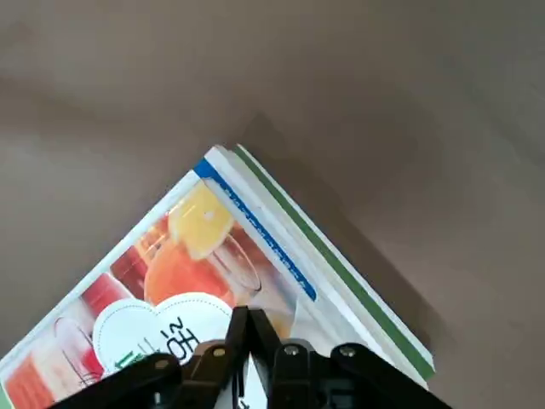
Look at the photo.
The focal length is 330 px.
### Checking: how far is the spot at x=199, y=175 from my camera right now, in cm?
Looks like 16.5 cm.

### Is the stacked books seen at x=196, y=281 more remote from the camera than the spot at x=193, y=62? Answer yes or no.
No

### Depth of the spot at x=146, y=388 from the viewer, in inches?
I'd estimate 3.7 in.

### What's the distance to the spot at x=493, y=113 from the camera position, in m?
It's roughly 0.178 m from the lens.

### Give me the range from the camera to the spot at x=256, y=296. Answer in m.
0.159 m from the camera.

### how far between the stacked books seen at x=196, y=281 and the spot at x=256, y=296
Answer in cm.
Somewhere around 3.2 cm.

